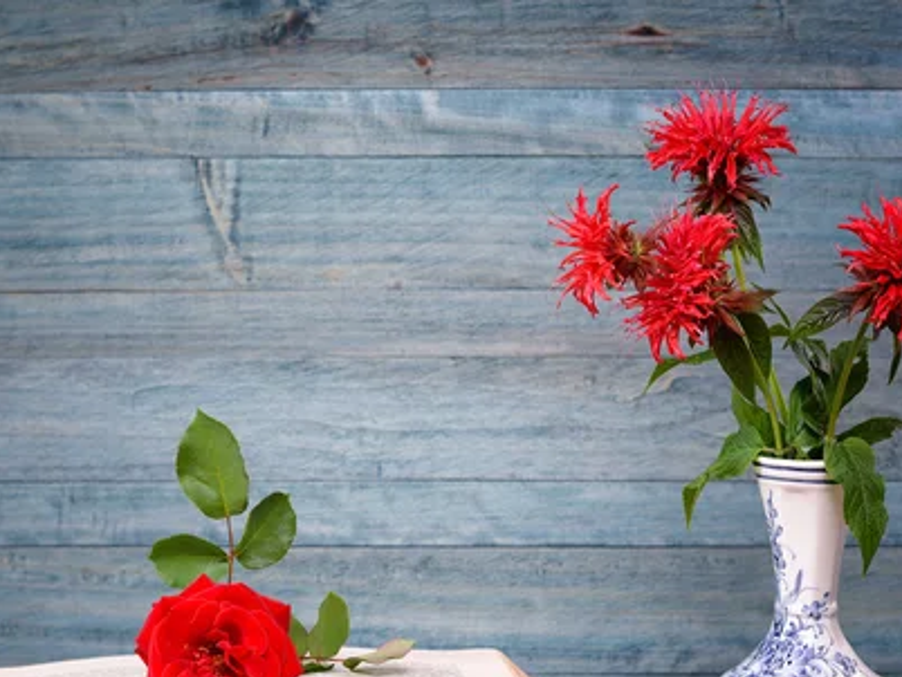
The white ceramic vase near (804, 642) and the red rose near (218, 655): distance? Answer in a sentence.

The distance from the white ceramic vase near (804, 642) to the red rose near (218, 655) is 28.9 cm.

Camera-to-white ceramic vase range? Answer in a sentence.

The picture puts the white ceramic vase at a depth of 113.3 cm.

